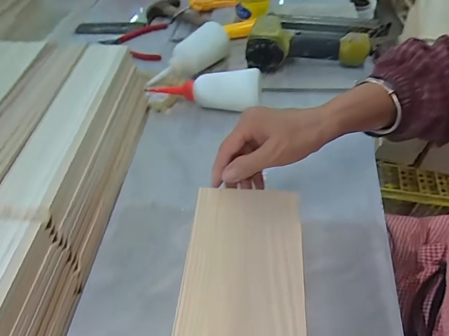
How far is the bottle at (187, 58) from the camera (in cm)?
56.9
